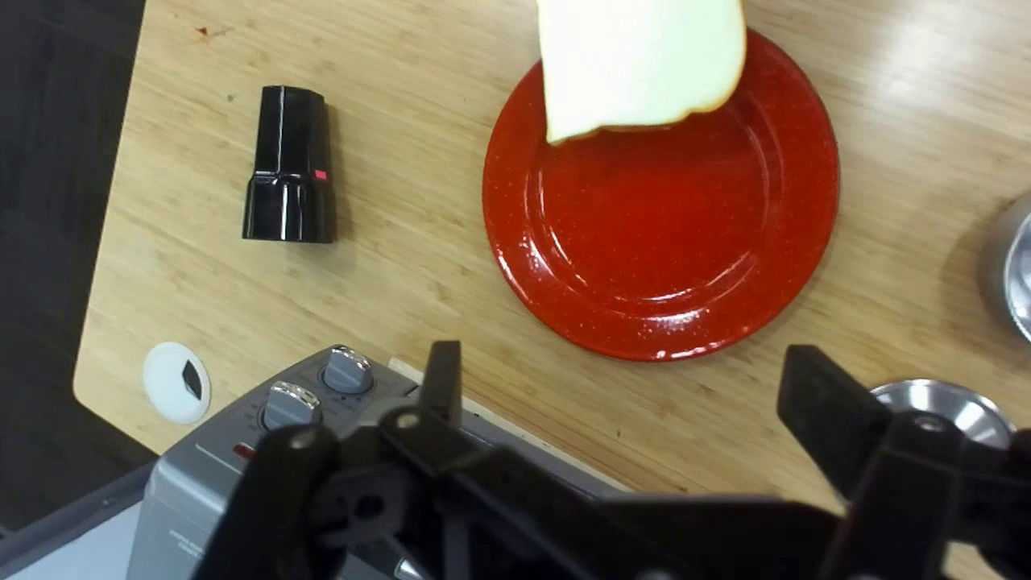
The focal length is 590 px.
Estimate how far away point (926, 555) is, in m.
0.075
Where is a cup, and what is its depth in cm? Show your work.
Location: (288, 164)
Opposite edges: (288, 242), (298, 88)
Span in the image = sqrt((298 - 288)**2 + (242 - 88)**2) = 154 px
Physical span ~ 13.0 cm
Distance from the camera = focal length * physical span / span in the image = 590 * 13.0 / 154 = 49.8 cm
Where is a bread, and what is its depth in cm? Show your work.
Location: (636, 56)
Opposite edges: (544, 72), (744, 60)
Span in the image = sqrt((744 - 544)**2 + (72 - 60)**2) = 200 px
Physical span ~ 13.0 cm
Distance from the camera = focal length * physical span / span in the image = 590 * 13.0 / 200 = 38.4 cm
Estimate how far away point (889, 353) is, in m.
0.425
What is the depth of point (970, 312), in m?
0.405
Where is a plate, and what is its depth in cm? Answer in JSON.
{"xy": [661, 226], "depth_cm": 45.7}
